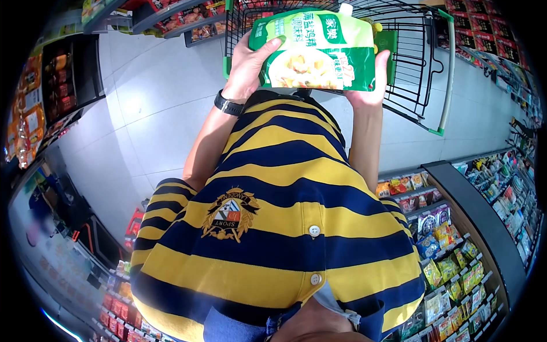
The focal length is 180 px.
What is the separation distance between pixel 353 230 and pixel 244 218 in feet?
0.41

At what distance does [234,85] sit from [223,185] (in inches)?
6.90

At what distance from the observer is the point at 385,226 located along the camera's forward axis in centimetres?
19.4

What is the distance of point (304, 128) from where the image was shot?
0.30 m

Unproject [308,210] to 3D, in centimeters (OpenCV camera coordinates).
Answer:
(3.6, 4.1, 18.0)

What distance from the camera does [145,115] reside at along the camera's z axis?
127.0 centimetres

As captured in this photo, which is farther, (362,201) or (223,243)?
(362,201)

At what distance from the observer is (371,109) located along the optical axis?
0.27 meters

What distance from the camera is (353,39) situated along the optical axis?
0.668 feet

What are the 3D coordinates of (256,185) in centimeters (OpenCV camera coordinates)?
(-2.0, 1.7, 21.0)

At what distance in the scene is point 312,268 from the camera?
14.1 cm

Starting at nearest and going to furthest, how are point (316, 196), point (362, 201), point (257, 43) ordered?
point (316, 196)
point (362, 201)
point (257, 43)

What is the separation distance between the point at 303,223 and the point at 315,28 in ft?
0.98

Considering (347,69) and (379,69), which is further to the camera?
(347,69)

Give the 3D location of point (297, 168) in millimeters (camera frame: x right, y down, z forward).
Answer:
(30, -3, 223)

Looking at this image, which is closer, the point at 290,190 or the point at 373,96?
the point at 290,190

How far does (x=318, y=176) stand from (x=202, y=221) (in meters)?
0.15

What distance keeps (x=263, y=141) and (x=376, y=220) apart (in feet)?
0.66

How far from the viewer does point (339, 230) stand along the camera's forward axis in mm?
175

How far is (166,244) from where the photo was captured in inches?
6.28

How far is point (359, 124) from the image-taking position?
0.995ft

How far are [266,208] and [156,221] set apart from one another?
0.16 m

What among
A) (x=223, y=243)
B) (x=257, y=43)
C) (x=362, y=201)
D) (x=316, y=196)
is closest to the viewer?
(x=223, y=243)
